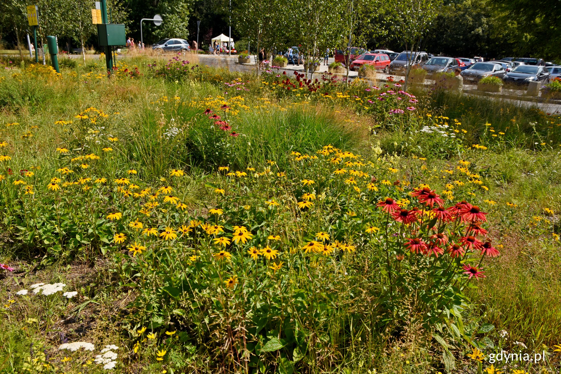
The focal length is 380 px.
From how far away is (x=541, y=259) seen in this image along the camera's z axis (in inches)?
141

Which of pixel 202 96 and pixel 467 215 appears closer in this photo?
pixel 467 215

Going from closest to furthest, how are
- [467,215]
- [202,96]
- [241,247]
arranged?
[467,215] → [241,247] → [202,96]

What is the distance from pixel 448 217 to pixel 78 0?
22.9 meters

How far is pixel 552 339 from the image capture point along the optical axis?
8.60ft

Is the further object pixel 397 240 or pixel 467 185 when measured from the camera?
pixel 467 185

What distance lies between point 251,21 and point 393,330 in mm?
14239

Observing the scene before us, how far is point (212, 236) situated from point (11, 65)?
14506mm

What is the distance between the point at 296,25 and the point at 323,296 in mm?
12238

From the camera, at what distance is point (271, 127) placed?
5.53m

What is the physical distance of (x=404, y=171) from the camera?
5.63 metres

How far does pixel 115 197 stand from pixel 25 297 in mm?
1143

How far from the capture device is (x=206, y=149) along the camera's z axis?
5.31m

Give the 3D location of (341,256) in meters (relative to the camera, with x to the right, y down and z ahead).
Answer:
(0.50, 0.57, 3.09)

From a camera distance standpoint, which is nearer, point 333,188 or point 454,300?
point 454,300

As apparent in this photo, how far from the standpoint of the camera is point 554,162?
6617mm

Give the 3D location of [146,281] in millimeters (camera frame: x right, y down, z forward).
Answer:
(-956, 675, 2686)

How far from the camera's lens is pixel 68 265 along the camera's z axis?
3.20 m

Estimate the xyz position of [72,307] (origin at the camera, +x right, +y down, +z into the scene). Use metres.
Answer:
(-1.55, 0.90, 2.81)

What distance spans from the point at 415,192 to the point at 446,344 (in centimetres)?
96

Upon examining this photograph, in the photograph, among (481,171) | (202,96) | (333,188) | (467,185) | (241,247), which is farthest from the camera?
(202,96)

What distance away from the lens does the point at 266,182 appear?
12.8 ft

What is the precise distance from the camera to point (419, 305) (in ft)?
7.39
